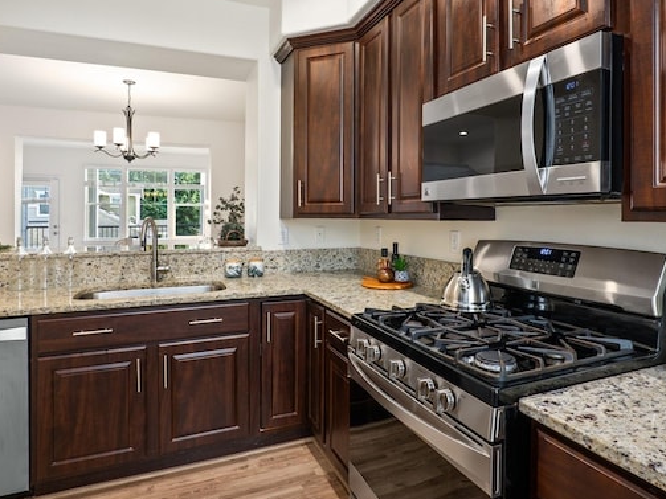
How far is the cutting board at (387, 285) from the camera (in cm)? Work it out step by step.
Endpoints: (361, 281), (412, 287)
True size ≈ 27.9 cm
Apparent size = √((412 - 361)² + (287 - 281)²) = 51 px
Focal length ≈ 430 px
Depth = focal length · true size / apparent size = 430 · 27.9 / 51 = 235.2 cm
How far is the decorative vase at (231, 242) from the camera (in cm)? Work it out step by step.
Endpoints: (218, 243), (247, 242)
True size ≈ 20.1 cm
Apparent size = √((247 - 218)² + (243 - 242)²) = 29 px
Depth = focal length · true size / apparent size = 430 · 20.1 / 29 = 298.0 cm
